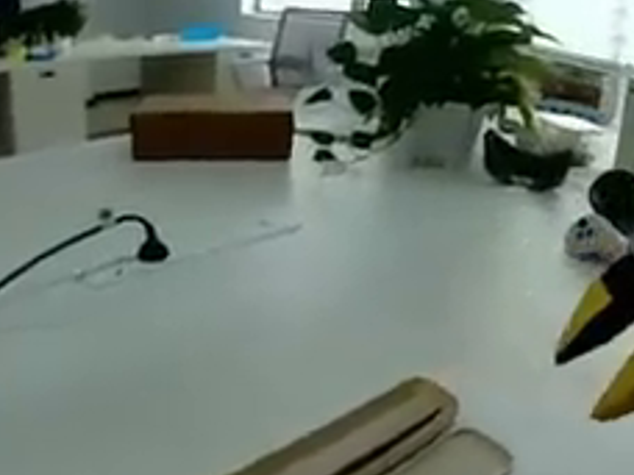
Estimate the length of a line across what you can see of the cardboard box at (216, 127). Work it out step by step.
True span ~ 29.3 cm
Edges: (132, 127), (293, 127)
Apparent span = 293 - 132 = 161 px
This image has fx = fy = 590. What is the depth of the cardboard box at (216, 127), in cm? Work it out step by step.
Distance = focal length * true span / apparent span = 590 * 29.3 / 161 = 107.4 cm
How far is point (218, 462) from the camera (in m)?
0.395
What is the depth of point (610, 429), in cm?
43.8
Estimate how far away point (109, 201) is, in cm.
84.6
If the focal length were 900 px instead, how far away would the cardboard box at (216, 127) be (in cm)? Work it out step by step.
Distance = focal length * true span / apparent span = 900 * 29.3 / 161 = 163.8 cm
